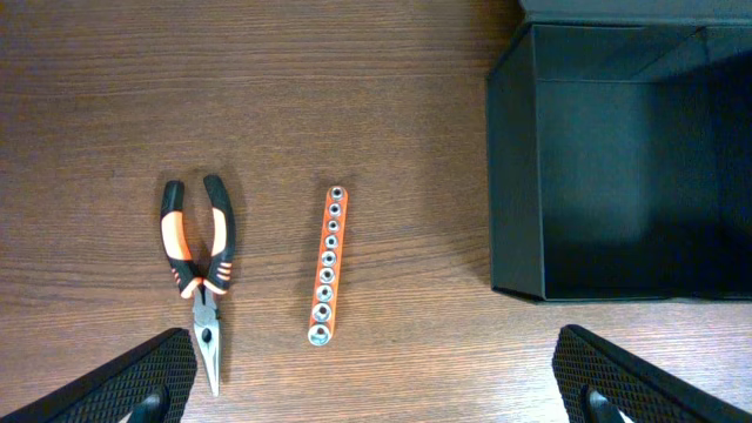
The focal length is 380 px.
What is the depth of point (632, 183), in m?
0.321
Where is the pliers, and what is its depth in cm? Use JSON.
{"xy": [202, 287], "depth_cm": 28.7}
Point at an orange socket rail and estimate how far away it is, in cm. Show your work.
Position in the image: (335, 212)
Edges: (319, 345), (337, 187)
Size in the image = √((337 - 319)² + (345 - 187)²) = 159 px
True size ≈ 12.0 cm
Depth = focal length · true size / size in the image = 380 · 12.0 / 159 = 28.7 cm
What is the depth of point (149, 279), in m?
0.299
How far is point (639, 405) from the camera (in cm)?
6.6
